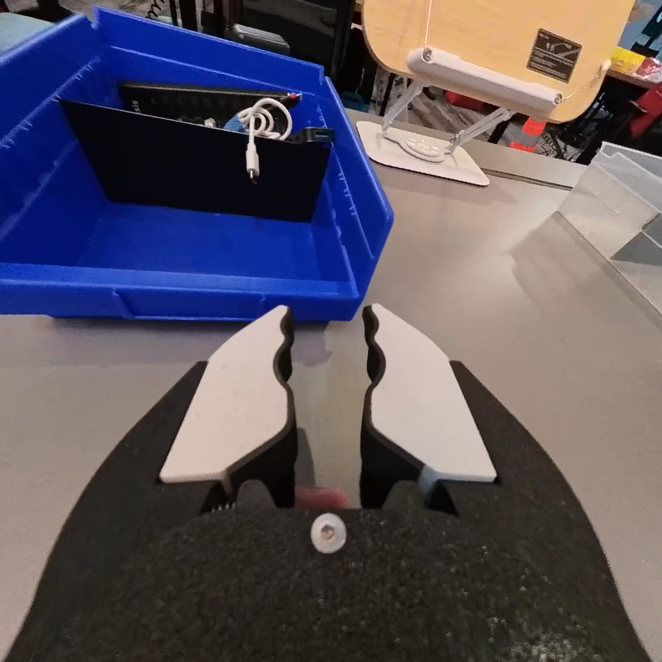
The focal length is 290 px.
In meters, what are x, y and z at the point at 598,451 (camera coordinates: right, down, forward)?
(0.205, 0.092, 0.221)

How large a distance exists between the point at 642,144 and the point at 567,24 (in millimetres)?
2801

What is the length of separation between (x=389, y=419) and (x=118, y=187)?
0.999ft

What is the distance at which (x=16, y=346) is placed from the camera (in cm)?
17.5

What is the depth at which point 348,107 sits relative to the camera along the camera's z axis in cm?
197.6

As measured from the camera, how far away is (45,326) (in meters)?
0.19

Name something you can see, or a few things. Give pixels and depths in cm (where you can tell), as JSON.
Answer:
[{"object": "grey table", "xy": [474, 321], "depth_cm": 28.0}, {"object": "blue bin", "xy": [166, 295], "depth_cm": 16.4}, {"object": "black divider", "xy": [196, 163], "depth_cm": 24.6}, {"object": "coiled white usb cable", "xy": [265, 120]}, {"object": "black hub", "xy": [313, 134], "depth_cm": 23.9}]

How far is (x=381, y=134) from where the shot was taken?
51.5 cm

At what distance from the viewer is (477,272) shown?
331 millimetres

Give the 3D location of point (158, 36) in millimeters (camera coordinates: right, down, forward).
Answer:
(-165, -282, 280)

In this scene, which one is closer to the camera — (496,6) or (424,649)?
(424,649)

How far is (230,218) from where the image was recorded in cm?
28.6

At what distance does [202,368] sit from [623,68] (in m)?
3.58

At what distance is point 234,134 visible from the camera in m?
0.23

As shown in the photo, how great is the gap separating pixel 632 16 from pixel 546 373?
18.410ft

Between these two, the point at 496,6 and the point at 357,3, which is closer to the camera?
the point at 496,6

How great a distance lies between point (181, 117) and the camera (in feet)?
0.99

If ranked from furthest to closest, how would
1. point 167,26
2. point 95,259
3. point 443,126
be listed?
point 443,126
point 167,26
point 95,259
